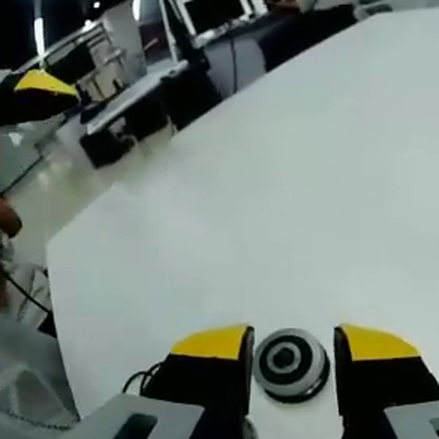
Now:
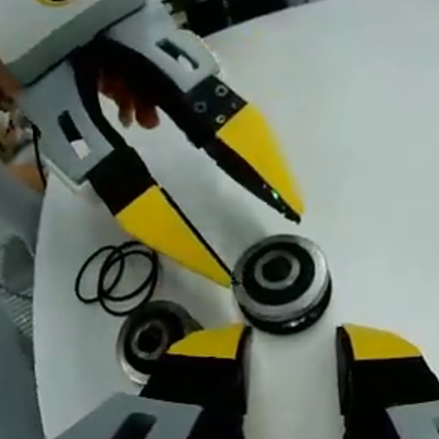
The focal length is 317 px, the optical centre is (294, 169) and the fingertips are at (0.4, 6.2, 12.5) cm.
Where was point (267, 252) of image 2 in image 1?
[274, 346]
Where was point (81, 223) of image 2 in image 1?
[97, 353]
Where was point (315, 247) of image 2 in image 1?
[309, 336]
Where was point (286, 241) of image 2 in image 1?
[287, 335]
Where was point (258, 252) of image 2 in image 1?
[267, 347]
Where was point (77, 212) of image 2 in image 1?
[88, 343]
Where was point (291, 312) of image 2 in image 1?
[298, 388]
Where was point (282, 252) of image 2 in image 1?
[285, 344]
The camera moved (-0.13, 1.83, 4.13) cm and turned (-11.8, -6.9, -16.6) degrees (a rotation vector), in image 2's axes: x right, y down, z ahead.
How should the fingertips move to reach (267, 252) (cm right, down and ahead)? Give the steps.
Same point in image 1: (274, 346)
Lens distortion: too large to triangulate
Estimated depth ≈ 13.6 cm
Right of the camera = (x − centre x) × depth ÷ focal length = (267 − 294) × 13.6 ÷ 317 = -1.2 cm
Down from the camera = (y − centre y) × depth ÷ focal length = (252 − 169) × 13.6 ÷ 317 = 3.6 cm
Offset = (right, down, depth) − fingertips = (-1.2, 3.6, 13.6) − (0.4, 6.2, 12.5) = (-1.6, -2.6, 1.1) cm
Would the fingertips close on that exact spot? no
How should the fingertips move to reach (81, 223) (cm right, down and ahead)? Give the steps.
Same point in image 1: (97, 353)
Lens distortion: too large to triangulate
Estimated depth ≈ 20.2 cm
Right of the camera ≈ -16.4 cm
Down from the camera ≈ 4.2 cm
Offset = (right, down, depth) − fingertips = (-16.4, 4.2, 20.2) − (0.4, 6.2, 12.5) = (-16.8, -2.0, 7.7) cm
Would the fingertips close on that exact spot? no
